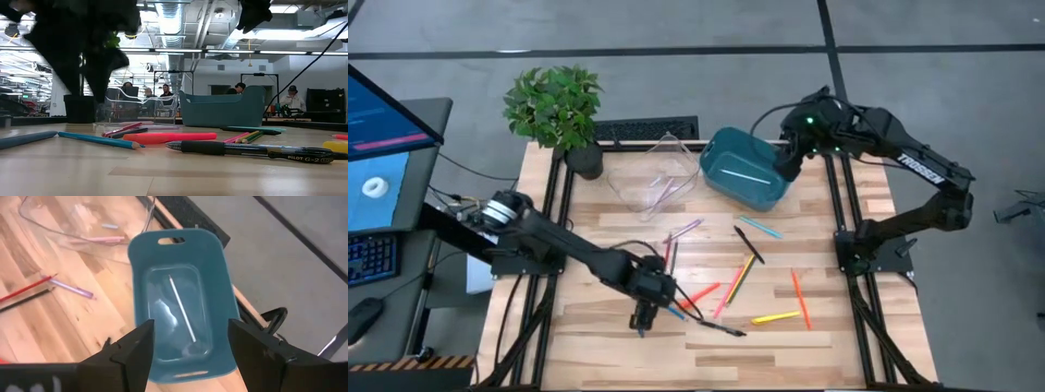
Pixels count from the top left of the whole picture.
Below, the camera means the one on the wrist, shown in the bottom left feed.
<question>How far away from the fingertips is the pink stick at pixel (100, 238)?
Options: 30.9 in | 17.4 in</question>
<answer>17.4 in</answer>
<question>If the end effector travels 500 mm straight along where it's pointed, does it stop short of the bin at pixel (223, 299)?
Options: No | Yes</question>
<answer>No</answer>
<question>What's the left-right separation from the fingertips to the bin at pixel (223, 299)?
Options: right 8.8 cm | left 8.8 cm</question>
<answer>right 8.8 cm</answer>
